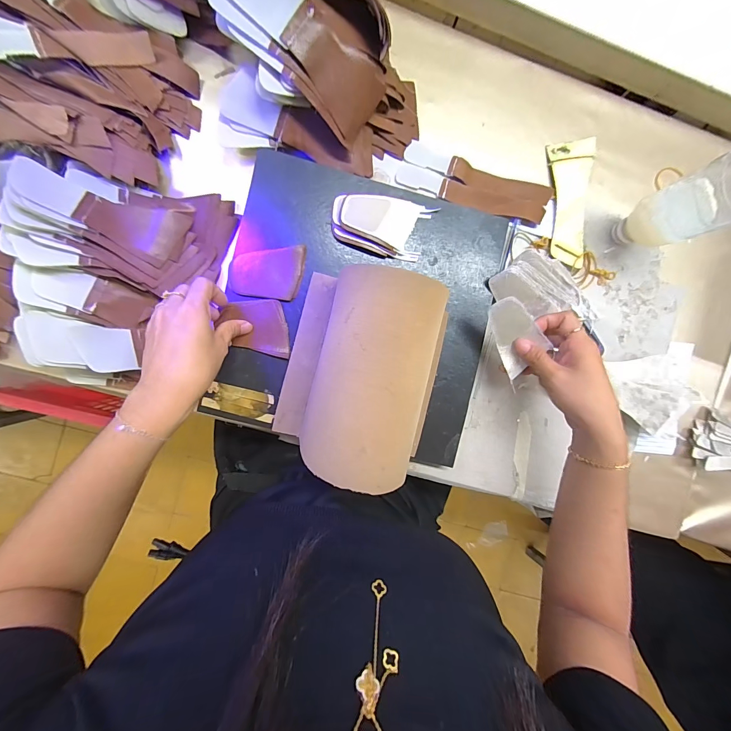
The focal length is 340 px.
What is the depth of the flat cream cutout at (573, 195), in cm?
42.1
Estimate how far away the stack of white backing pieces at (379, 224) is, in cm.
37.7
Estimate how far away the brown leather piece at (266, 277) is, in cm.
37.8
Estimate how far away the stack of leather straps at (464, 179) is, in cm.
40.9
